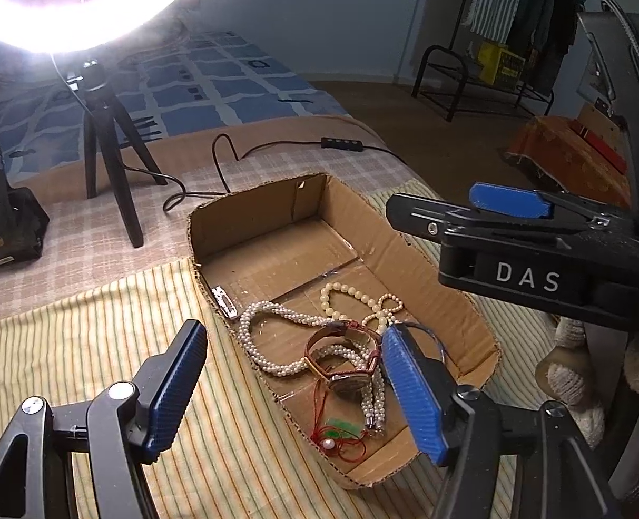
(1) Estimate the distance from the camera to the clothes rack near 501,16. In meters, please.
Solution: 1.312 m.
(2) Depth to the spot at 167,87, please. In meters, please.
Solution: 0.649 m.
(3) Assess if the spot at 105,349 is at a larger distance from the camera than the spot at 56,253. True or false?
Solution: False.
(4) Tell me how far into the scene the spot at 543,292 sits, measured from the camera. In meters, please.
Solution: 0.082 m.
